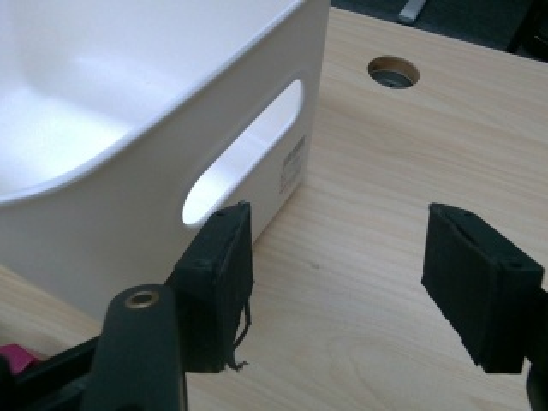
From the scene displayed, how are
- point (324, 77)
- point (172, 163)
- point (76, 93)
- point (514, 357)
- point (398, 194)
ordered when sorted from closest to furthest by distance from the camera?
point (514, 357) < point (172, 163) < point (398, 194) < point (76, 93) < point (324, 77)

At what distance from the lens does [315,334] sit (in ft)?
0.694

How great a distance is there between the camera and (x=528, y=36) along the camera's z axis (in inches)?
31.79

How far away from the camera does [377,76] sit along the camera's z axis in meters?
0.357

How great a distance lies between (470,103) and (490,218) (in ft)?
0.403

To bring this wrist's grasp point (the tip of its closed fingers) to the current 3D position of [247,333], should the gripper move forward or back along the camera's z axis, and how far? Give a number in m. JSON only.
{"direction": "forward", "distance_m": 0.102}

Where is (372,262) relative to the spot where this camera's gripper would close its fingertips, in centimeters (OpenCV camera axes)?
(4.5, 3.1, 12.4)

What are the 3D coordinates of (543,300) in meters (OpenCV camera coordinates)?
(0.050, 0.018, 0.064)

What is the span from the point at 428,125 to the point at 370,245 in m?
0.130

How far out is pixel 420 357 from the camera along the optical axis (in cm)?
20.3

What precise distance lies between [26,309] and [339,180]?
0.688ft

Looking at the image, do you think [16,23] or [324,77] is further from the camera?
[324,77]

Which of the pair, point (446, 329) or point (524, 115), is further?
point (524, 115)

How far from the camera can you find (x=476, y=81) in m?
0.336

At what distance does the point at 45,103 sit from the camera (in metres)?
0.302

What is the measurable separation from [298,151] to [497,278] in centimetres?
17.0

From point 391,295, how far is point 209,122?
167mm

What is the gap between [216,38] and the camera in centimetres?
23.6

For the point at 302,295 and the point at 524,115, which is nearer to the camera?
the point at 302,295

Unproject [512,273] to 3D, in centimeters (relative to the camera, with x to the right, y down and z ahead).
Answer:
(4.4, 1.2, 6.4)

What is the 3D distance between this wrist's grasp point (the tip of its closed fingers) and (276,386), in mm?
126

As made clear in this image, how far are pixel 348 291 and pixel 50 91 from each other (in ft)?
0.885

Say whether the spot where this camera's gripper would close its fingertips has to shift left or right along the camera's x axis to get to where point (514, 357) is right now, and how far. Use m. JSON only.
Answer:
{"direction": "right", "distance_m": 0.029}

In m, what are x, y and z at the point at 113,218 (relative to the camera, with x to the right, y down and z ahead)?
(-0.038, 0.003, 0.093)

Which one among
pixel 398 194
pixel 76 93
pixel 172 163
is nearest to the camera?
pixel 172 163

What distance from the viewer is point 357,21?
1.278ft

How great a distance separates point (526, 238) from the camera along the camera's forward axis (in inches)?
9.58
